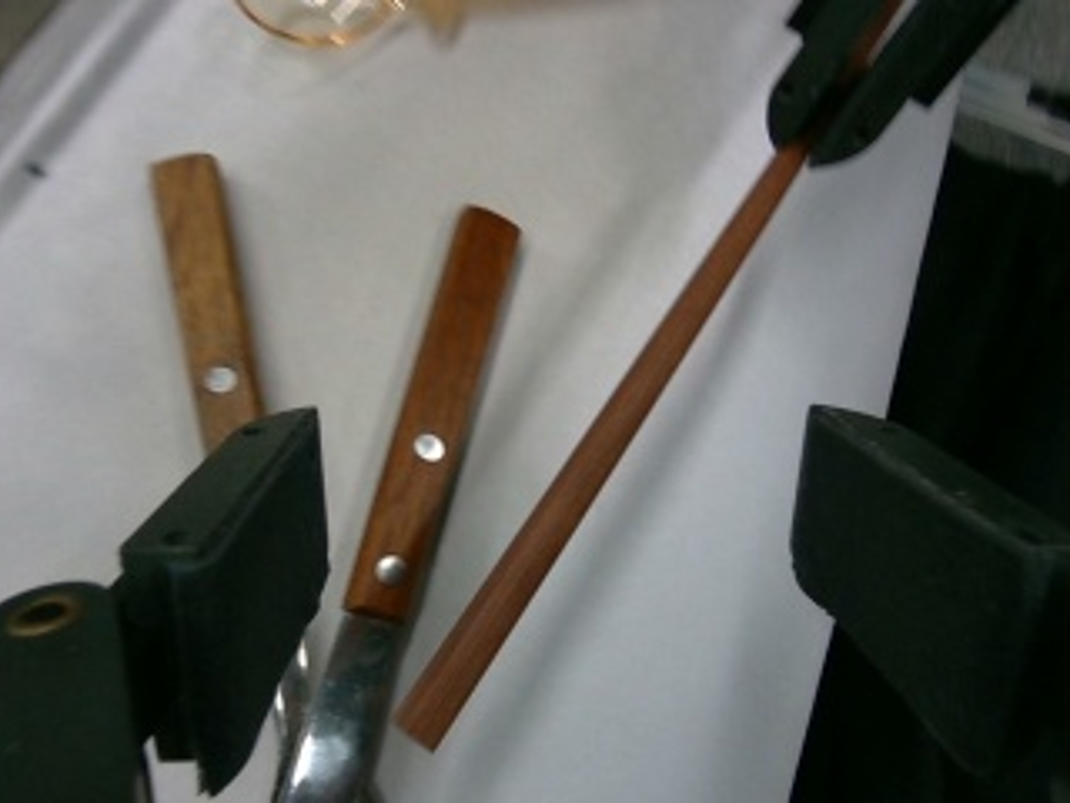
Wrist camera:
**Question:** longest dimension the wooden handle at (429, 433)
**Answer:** At its longest, the wooden handle at (429, 433) measures roughly 96 mm.

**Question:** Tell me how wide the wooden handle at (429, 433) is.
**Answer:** Edge to edge, the wooden handle at (429, 433) spans 15 mm.

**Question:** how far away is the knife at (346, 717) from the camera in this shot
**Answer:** From where the picture was taken, the knife at (346, 717) is about 142 mm away.

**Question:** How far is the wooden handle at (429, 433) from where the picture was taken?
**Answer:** Relative to the camera, the wooden handle at (429, 433) sits at a depth of 157 mm.

